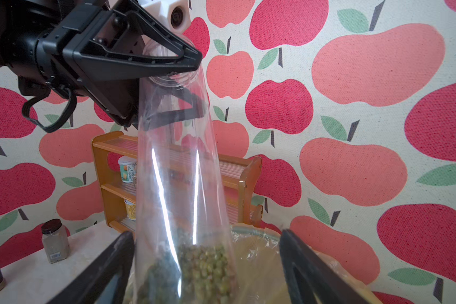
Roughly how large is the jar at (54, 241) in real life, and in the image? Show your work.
Physical span ~ 11.3 cm
Opposite edges: (50, 220), (59, 260)
Span in the image = sqrt((59 - 50)**2 + (260 - 220)**2) = 41 px
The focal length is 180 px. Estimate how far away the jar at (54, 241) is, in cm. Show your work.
Distance = focal length * physical span / span in the image = 180 * 11.3 / 41 = 49.6 cm
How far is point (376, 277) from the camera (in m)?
0.399
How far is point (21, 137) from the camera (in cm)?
51.5
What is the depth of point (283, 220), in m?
0.528
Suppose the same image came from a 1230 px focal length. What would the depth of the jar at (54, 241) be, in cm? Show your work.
Distance = focal length * physical span / span in the image = 1230 * 11.3 / 41 = 339.0 cm
